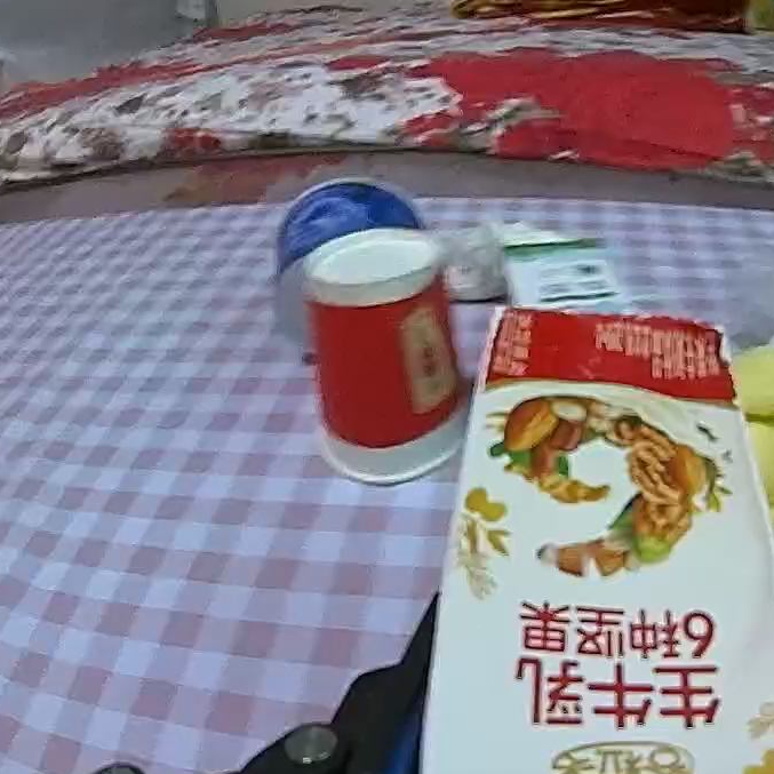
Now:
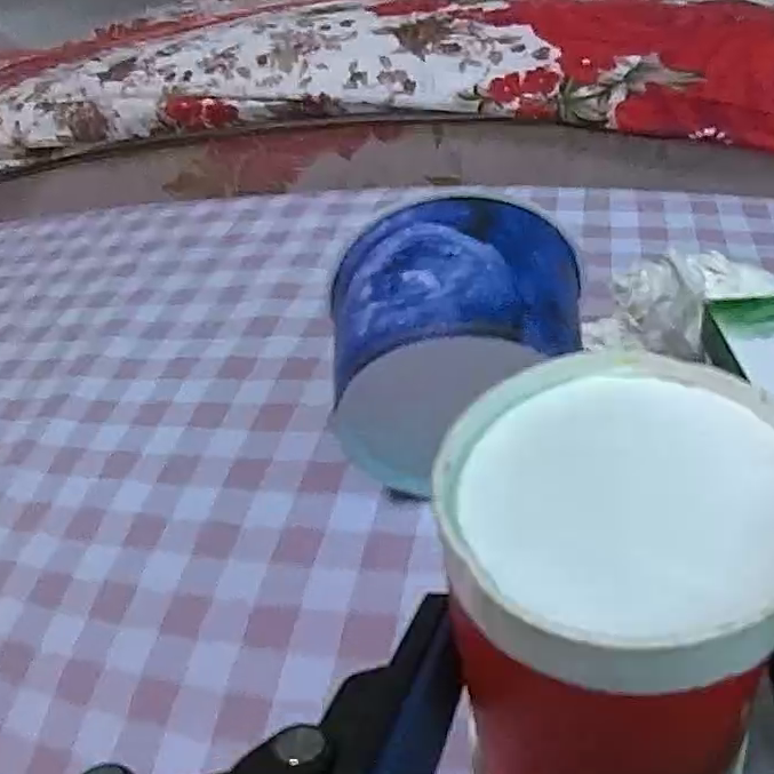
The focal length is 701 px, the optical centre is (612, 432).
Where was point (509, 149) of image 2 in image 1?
[420, 170]
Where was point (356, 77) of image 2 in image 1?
[310, 117]
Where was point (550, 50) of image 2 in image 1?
[453, 96]
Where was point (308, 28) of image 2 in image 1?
[277, 79]
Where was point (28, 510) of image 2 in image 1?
[71, 380]
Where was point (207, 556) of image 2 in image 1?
[191, 393]
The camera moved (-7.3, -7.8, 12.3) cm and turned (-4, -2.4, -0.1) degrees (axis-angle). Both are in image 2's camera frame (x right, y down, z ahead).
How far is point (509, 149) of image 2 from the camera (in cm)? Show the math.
Match in image 1: (420, 170)
Lens distortion: too large to triangulate
Depth ≈ 39.7 cm
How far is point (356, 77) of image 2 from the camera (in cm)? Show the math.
Match in image 1: (310, 117)
Lens distortion: too large to triangulate
Depth ≈ 37.3 cm
